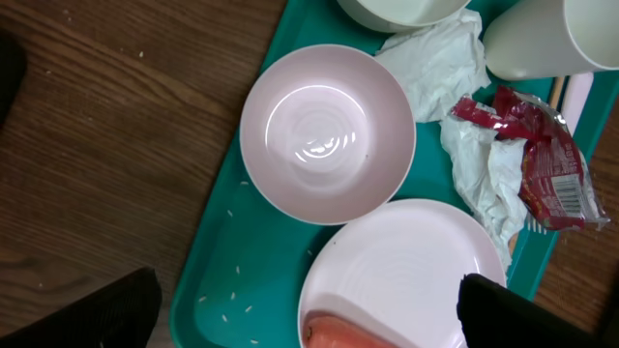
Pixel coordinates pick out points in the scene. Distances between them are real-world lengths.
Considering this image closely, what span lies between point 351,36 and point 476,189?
163 millimetres

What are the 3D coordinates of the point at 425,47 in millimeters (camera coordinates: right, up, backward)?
(83, 92, -227)

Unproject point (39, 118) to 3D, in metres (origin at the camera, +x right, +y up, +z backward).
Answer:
(-0.191, 0.040, -0.219)

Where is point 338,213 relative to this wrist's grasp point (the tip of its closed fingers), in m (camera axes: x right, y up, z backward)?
(0.021, 0.006, -0.131)

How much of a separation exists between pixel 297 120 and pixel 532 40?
17.5cm

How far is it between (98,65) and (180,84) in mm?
57

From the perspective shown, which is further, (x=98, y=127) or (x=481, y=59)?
(x=481, y=59)

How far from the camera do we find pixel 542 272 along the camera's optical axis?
0.950 ft

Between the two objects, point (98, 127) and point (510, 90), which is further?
point (510, 90)

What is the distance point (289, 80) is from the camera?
22.7 centimetres

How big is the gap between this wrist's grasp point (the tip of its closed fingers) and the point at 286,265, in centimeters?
16.9

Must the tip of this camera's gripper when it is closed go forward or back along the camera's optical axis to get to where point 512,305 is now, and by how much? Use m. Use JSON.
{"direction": "back", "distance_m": 0.023}

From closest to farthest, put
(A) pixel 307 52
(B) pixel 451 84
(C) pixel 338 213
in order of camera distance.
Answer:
(A) pixel 307 52 → (C) pixel 338 213 → (B) pixel 451 84

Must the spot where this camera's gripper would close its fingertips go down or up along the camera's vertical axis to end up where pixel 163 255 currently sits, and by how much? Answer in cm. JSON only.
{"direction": "down", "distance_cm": 2.9}

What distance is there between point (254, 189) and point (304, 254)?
0.068 meters

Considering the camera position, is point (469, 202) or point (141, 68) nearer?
point (141, 68)

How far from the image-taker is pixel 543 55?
21.5cm

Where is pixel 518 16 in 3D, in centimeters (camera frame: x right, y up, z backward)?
(15.2, 11.5, -22.7)

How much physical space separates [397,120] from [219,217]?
0.154m

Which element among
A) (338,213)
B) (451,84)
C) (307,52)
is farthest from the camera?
(451,84)

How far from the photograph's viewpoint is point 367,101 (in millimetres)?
243

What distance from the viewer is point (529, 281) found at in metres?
0.291

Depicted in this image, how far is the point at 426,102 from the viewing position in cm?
24.4

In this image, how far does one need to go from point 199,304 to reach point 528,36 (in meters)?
0.314

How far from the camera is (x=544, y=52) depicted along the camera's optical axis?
0.213m

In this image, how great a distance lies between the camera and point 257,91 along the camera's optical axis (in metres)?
0.207

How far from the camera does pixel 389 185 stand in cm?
22.9
